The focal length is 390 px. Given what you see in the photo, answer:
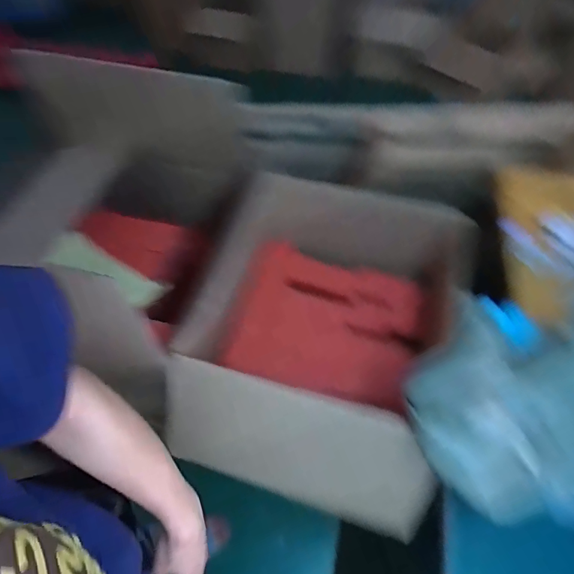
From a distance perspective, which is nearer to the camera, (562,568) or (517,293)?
(562,568)

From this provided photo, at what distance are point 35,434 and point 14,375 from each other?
0.213 feet

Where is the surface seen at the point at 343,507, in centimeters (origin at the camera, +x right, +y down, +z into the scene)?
(9.3, 36.8, 65.5)

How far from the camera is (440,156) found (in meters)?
1.018

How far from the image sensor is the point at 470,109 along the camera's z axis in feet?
3.133

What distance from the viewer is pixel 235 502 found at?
118.5cm

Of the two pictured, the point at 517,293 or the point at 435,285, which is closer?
the point at 517,293

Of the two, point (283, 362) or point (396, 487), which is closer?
point (396, 487)

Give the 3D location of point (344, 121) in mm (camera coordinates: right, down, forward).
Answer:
(143, -409, 972)

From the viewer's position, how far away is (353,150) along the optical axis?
3.333 ft

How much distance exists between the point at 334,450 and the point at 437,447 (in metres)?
0.157

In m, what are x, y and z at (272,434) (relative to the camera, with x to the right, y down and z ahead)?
(-0.022, 0.234, 0.627)

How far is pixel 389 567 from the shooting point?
117.7 centimetres

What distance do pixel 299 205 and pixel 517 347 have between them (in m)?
0.529

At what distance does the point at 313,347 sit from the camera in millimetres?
1058

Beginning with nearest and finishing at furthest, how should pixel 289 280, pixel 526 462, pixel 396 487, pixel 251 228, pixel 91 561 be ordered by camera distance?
pixel 91 561 → pixel 526 462 → pixel 396 487 → pixel 251 228 → pixel 289 280

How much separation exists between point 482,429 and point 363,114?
0.757 m

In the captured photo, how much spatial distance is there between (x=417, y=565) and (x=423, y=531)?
91 mm

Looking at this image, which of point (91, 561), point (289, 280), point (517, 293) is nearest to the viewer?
point (91, 561)

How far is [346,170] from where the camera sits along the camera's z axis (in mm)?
1046

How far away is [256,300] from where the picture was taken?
41.54 inches

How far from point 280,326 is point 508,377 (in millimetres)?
609

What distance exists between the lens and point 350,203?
0.934m
